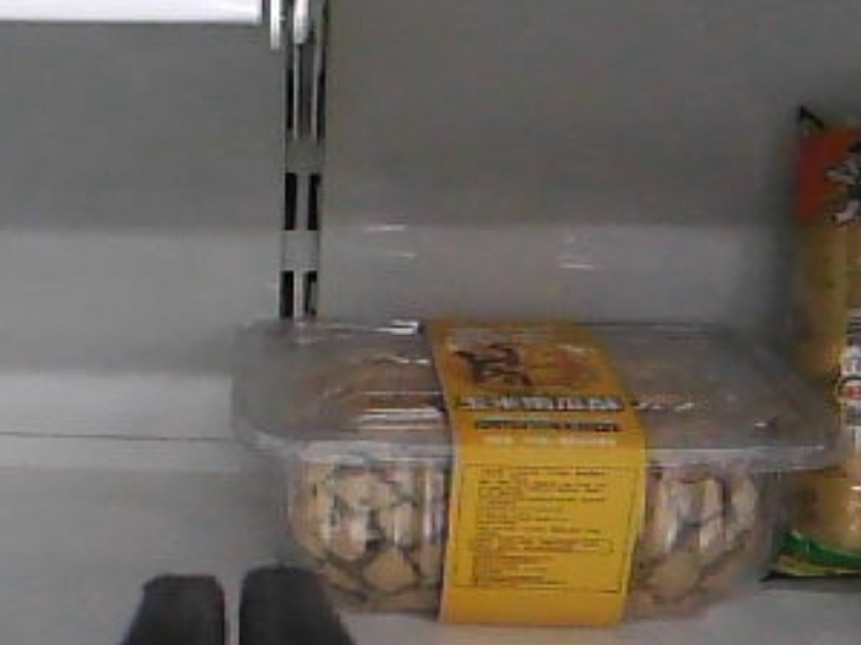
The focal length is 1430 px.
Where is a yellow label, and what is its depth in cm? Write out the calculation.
Location: (548, 490)
Endpoints: (452, 477), (647, 467)
Size in the image = √((647 − 452)² + (477 − 467)²) = 195 px
Real size ≈ 7.3 cm
Depth = focal length × real size / size in the image = 1430 × 7.3 / 195 = 53.5 cm
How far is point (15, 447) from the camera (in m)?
0.73
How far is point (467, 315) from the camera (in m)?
0.70
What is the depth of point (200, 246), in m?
0.70
